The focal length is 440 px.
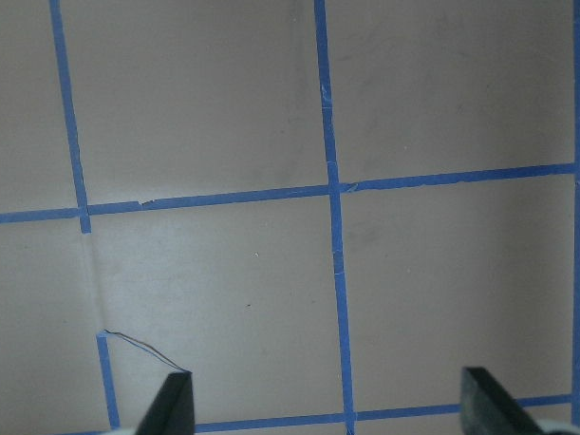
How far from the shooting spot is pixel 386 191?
1.409 ft

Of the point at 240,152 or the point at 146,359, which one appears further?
the point at 146,359

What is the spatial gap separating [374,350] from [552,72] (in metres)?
0.32

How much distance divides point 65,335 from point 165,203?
0.17 meters

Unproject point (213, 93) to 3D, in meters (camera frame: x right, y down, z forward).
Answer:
(-0.072, -0.117, 0.418)

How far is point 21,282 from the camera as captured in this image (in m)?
0.45

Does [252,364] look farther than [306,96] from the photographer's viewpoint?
Yes

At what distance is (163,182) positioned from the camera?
16.92 inches

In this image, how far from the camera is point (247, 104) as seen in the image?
16.48 inches

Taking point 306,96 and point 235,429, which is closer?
point 306,96

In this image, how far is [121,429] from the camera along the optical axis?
466mm

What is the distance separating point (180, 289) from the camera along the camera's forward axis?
445mm

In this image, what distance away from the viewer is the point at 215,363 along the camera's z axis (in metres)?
0.46

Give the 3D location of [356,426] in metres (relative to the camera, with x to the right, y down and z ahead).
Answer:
(0.070, 0.221, 0.465)

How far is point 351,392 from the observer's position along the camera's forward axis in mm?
459

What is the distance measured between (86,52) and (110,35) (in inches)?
1.09

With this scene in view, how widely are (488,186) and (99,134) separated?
378mm

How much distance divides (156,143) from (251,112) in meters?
0.10

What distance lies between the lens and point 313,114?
420mm

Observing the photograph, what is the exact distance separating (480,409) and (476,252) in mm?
335

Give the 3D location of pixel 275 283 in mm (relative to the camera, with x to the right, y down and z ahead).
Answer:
(-14, 66, 443)
